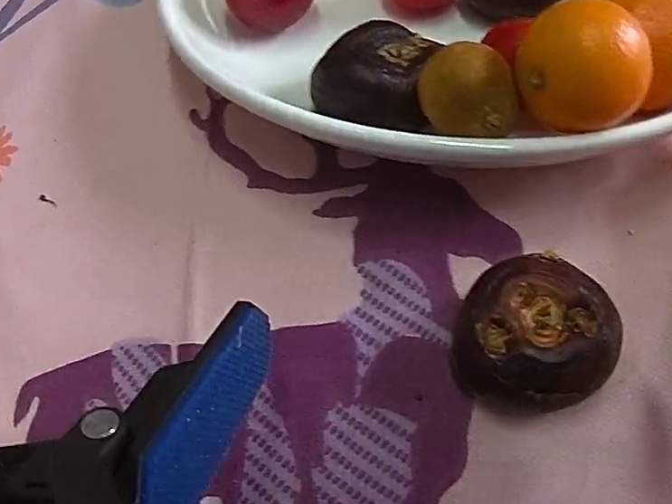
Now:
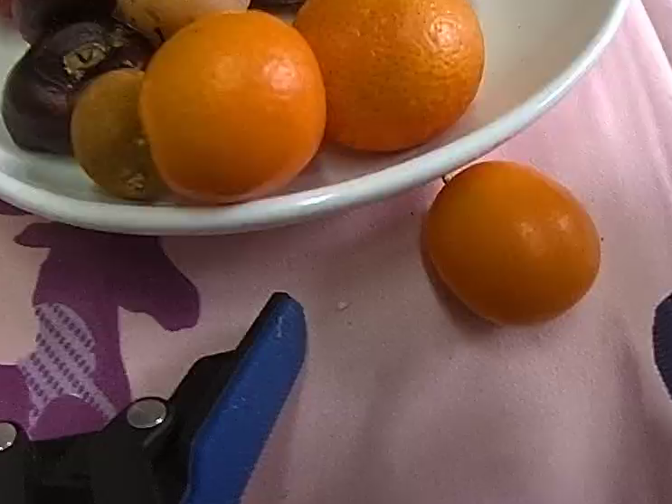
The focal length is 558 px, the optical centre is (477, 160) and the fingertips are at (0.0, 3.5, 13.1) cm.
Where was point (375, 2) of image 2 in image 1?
out of view
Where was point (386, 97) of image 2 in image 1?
[669, 61]
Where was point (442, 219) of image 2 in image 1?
out of view
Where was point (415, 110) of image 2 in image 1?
out of view
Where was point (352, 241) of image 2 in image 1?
[624, 187]
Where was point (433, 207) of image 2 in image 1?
out of view
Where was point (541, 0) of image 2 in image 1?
out of view
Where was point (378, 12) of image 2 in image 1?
[656, 5]
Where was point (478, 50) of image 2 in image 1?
out of view
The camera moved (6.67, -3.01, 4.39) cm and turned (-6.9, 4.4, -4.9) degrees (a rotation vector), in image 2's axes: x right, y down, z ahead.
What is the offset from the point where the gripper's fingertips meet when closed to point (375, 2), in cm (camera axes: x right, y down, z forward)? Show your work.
Same point in image 1: out of view, so can't triangulate
Estimated depth ≈ 11.2 cm
Right of the camera = (x − centre x) × depth / focal length = (375 − 477) × 11.2 / 558 = -2.0 cm
Down from the camera = (y − centre y) × depth / focal length = (2 − 160) × 11.2 / 558 = -3.2 cm
Offset = (right, down, depth) − fingertips = (-2.0, -3.2, 11.2) − (0.0, 3.5, 13.1) = (-2.0, -6.7, -1.9) cm
Between the fingers? no
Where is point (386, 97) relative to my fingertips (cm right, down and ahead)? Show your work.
Same point in image 1: (669, 61)
Lens distortion: small
With the camera's turn undone = (669, 61) rotated by (6.9, -4.4, 4.9) degrees = (637, 8)
Parallax in x = 637 − 386 = 251 px
Pixels from centre = 637 − 477 = 160 px
Depth = (focal length × move right − pixels from centre × move ahead) / parallax = (558 × 6.67 − 160 × 4.39) / 251 = (3721.86 − 702.4) / 251 = 3019.46 / 251 = 12.0 cm
Right of the camera = (x − centre x) × depth / focal length = (386 − 477) × 12.0 / 558 = -2.0 cm
Down from the camera = (y − centre y) × depth / focal length = (97 − 160) × 12.0 / 558 = -1.4 cm
Offset = (right, down, depth) − fingertips = (-2.0, -1.4, 12.0) − (0.0, 3.5, 13.1) = (-2.0, -4.9, -1.1) cm
Between the fingers? no
